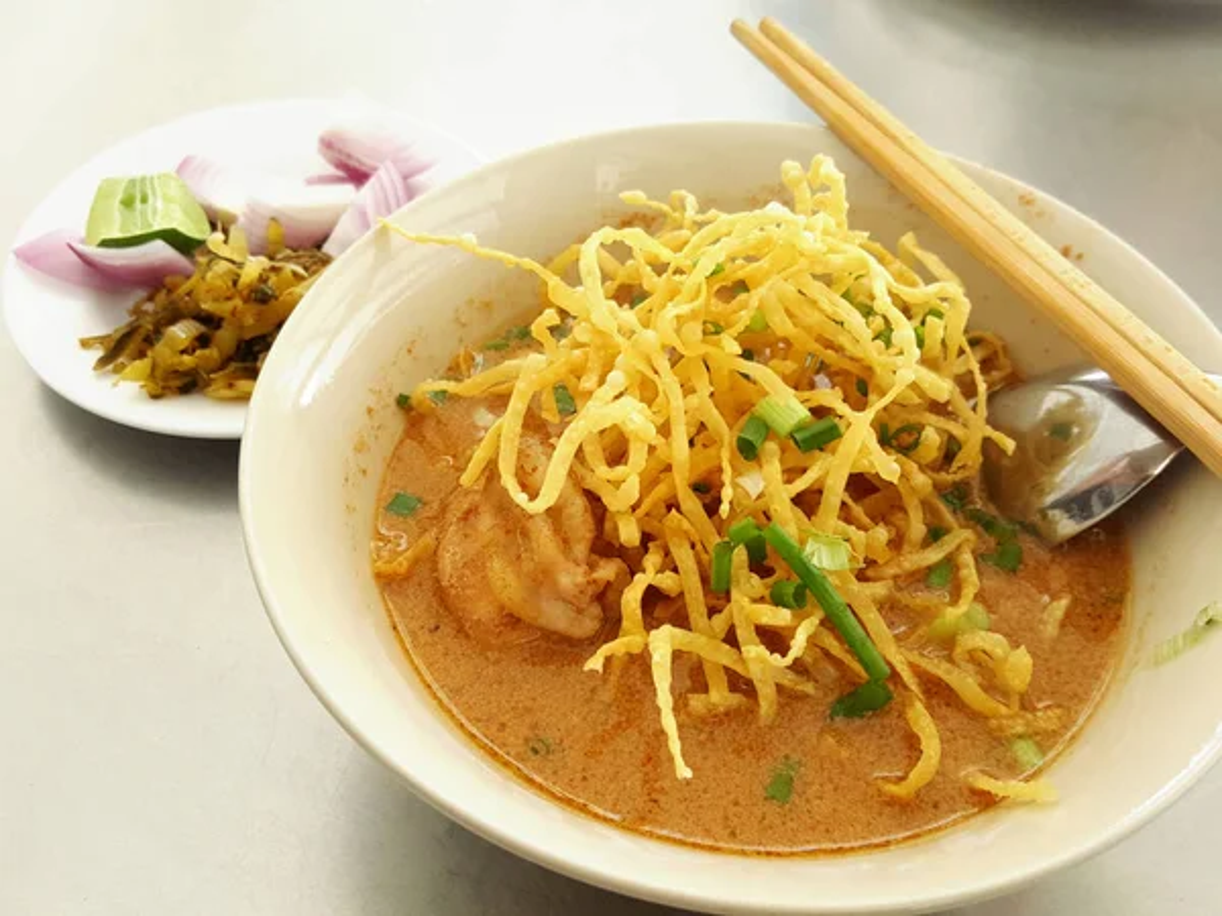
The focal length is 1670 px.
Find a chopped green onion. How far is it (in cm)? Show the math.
Position in the image: (829, 603)
Edge pixels: (770, 524), (886, 676)
Size in the image = √((886 - 770)² + (676 - 524)²) = 191 px
Actual size ≈ 3.1 cm
Depth = focal length · actual size / size in the image = 1670 · 3.1 / 191 = 27.1 cm
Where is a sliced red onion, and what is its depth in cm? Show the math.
Position in the image: (135, 263)
Edge pixels: (76, 255), (194, 267)
Size in the image = √((194 - 76)² + (267 - 255)²) = 119 px
Actual size ≈ 2.8 cm
Depth = focal length · actual size / size in the image = 1670 · 2.8 / 119 = 39.3 cm
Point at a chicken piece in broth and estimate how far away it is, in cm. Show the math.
Position in the image: (524, 562)
Edge pixels: (449, 499), (601, 627)
Size in the image = √((601 - 449)² + (627 - 499)²) = 199 px
Actual size ≈ 3.4 cm
Depth = focal length · actual size / size in the image = 1670 · 3.4 / 199 = 28.5 cm
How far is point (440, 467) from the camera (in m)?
0.313
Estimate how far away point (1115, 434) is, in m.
0.291
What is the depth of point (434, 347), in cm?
32.2
